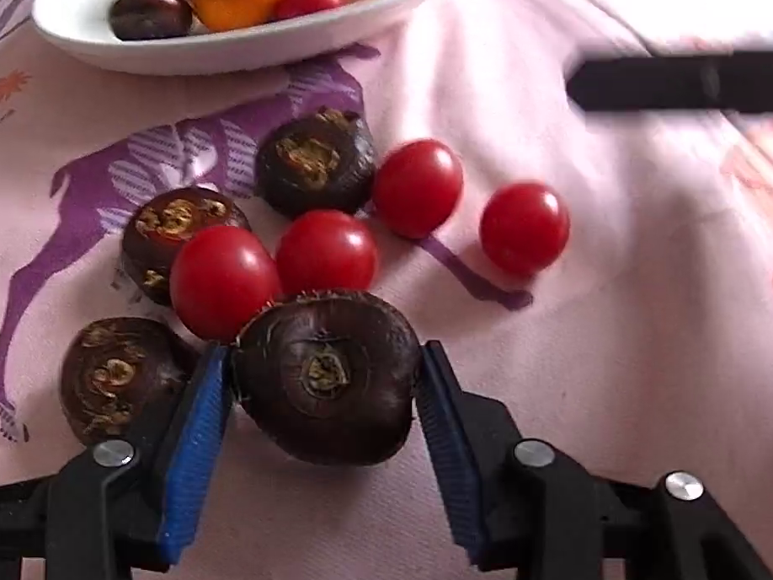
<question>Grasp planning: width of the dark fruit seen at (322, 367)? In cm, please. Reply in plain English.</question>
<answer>To grasp the dark fruit seen at (322, 367), the gripper must open about 3.9cm.</answer>
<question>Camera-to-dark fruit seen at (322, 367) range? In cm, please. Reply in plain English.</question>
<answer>The depth of the dark fruit seen at (322, 367) is 10.7cm.</answer>
